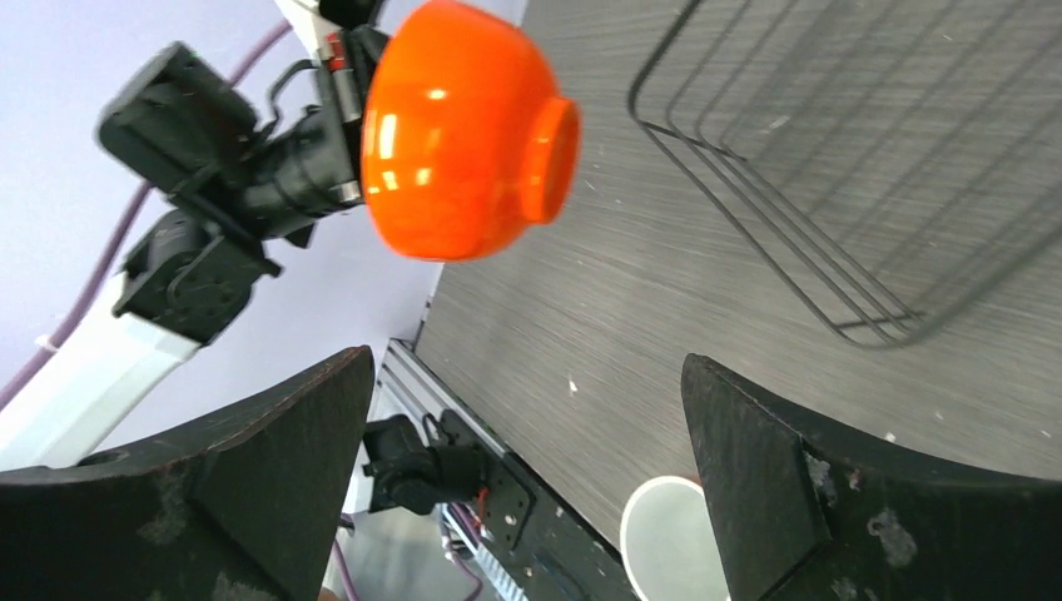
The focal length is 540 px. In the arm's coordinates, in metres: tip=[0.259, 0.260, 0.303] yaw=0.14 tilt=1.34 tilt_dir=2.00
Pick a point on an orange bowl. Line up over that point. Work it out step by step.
Orange bowl: pixel (470, 132)
Where the gripper would land: (891, 429)
Offset right in the picture ~ -0.026 m
Offset up in the picture ~ 0.088 m
Picture right, in the arm's axes = (cos(yaw), sin(yaw)) = (cos(0.14), sin(0.14)) = (0.990, 0.140)
Picture up, in the arm's axes = (-sin(yaw), cos(yaw)) = (-0.140, 0.990)
Move = offset right * picture right + offset up * picture up = -0.026 * (0.990, 0.140) + 0.088 * (-0.140, 0.990) = (-0.038, 0.083) m
Target = tip + move = (0.259, 0.260) + (-0.038, 0.083) = (0.221, 0.343) m
Distance to move = sqrt((-0.038)**2 + 0.083**2) = 0.091 m
Lined up before the move (within 0.02 m)? 0.091 >= 0.02, so no
